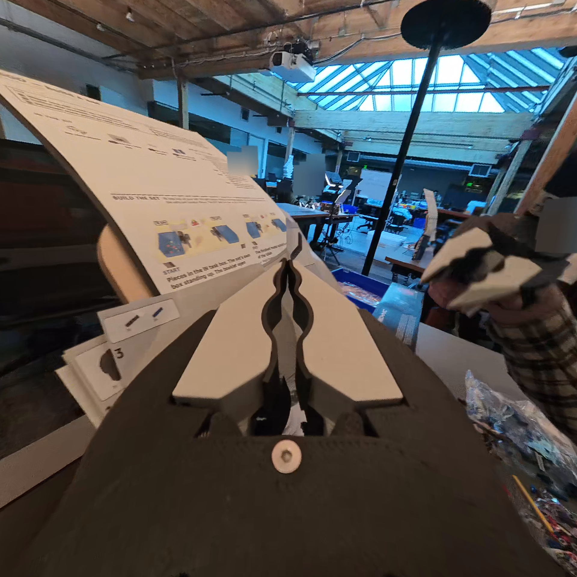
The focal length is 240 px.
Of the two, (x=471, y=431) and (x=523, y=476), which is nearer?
(x=471, y=431)

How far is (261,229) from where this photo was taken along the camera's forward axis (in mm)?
350

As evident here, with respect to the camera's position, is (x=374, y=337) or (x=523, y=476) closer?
(x=374, y=337)

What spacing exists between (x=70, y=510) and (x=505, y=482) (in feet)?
1.845

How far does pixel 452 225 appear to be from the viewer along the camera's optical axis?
7.752ft

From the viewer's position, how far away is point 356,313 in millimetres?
93

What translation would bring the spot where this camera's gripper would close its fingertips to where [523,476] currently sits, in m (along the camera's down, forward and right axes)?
(0.315, 0.235, 0.376)

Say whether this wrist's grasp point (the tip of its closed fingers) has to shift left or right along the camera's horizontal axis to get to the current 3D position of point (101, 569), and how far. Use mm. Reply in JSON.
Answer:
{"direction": "left", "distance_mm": 28}

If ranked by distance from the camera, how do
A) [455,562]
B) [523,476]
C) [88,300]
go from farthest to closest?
[88,300]
[523,476]
[455,562]

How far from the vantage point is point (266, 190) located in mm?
4387

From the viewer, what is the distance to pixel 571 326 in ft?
0.986

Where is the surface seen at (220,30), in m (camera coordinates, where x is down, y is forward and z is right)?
(-4.670, 4.377, -1.236)

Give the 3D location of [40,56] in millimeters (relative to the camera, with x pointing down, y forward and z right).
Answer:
(-4579, 4774, -4887)

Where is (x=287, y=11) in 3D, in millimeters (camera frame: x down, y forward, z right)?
(-3972, 3468, -11)

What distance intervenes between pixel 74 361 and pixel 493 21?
4955 mm

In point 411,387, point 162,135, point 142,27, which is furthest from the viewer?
point 142,27

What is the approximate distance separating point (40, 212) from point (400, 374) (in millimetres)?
1180

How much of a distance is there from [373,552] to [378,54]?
5145mm

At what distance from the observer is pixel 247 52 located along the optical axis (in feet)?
14.568

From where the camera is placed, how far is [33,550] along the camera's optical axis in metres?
0.041

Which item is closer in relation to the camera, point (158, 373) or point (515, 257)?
point (158, 373)

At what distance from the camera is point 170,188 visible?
0.259 metres

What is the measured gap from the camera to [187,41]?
463.8cm

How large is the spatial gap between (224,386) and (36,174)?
106.3 centimetres

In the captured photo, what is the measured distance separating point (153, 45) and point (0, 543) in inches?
293.08

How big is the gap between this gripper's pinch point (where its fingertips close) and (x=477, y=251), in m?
0.213

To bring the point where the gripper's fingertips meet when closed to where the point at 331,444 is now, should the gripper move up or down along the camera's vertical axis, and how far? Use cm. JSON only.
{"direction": "down", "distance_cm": 4.8}
